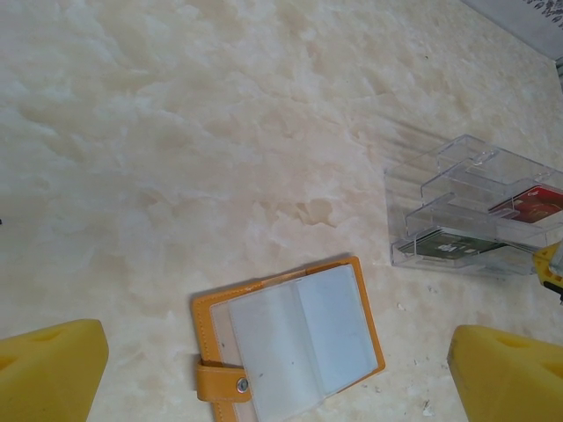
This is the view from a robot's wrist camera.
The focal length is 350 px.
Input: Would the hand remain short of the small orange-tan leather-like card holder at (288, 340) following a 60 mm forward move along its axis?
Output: yep
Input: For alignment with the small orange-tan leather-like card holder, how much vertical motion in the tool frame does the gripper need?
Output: The up/down move of the end effector in its own frame that lines it up with the small orange-tan leather-like card holder is 133 mm down.
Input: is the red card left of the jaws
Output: nope
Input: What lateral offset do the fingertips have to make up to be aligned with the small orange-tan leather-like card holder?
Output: The lateral shift required before the jaws line up with the small orange-tan leather-like card holder is 8 mm to the right.
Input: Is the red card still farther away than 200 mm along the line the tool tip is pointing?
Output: yep
